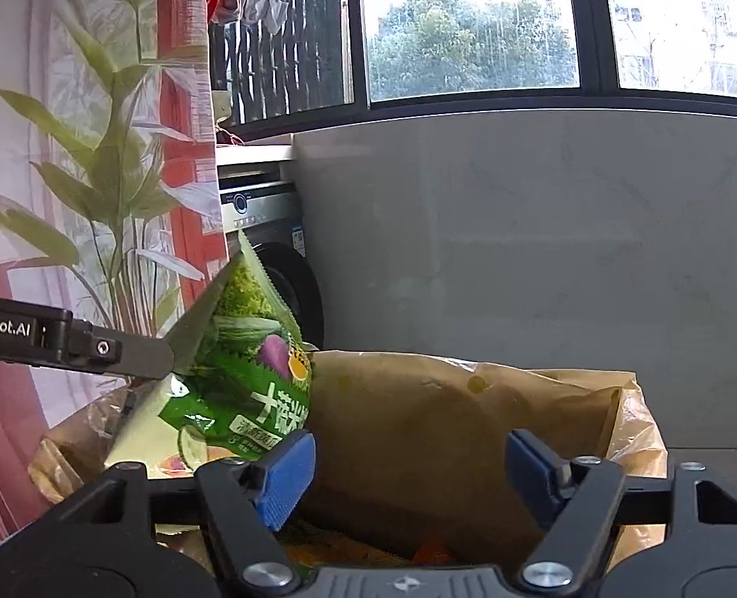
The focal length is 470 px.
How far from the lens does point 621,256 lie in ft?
3.682

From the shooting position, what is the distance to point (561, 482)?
8.4cm

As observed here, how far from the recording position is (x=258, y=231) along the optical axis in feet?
4.074

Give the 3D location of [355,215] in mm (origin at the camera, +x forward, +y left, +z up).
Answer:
(1400, 41, 246)

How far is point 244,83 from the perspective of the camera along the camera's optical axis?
5.383 feet

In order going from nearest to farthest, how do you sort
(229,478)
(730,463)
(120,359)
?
(229,478)
(120,359)
(730,463)

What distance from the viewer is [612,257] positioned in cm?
113.4

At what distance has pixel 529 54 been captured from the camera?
121.0 centimetres

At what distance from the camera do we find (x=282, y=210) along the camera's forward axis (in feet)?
4.402

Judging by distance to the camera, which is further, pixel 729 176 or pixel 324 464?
pixel 729 176

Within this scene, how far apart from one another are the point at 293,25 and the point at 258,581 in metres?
1.796

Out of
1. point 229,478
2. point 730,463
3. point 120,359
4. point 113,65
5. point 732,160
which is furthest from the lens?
point 730,463

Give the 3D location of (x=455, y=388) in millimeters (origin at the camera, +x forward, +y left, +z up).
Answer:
(278, -52, -53)

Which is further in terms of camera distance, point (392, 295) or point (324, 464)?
point (392, 295)

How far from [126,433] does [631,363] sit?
51.62 inches

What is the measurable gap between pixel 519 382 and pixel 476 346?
3.698 feet

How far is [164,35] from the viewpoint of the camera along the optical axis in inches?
24.08

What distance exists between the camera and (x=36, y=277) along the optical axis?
49.4cm

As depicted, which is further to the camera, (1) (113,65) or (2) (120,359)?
(1) (113,65)

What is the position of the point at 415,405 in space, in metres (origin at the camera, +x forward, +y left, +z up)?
(0.290, -0.029, -0.066)

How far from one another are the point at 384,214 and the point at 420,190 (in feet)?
0.424

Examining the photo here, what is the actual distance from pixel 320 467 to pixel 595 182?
3.523 feet

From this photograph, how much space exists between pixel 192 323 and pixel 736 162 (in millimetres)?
1292
